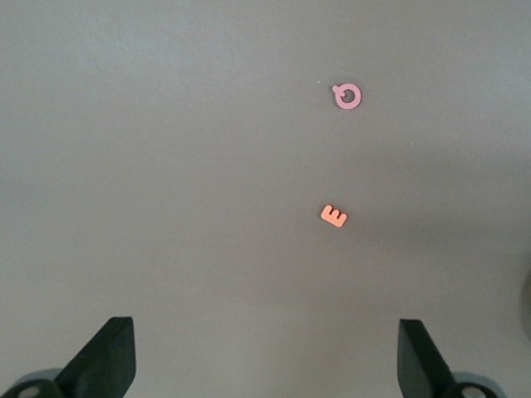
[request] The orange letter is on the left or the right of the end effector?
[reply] Right.
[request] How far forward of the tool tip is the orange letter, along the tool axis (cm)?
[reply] 43.9 cm.
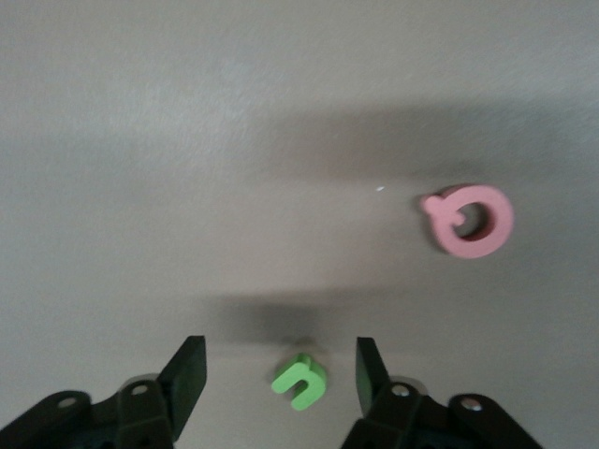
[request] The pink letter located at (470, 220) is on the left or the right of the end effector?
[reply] Right.
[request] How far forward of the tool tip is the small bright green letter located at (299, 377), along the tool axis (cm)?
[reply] 2.0 cm.
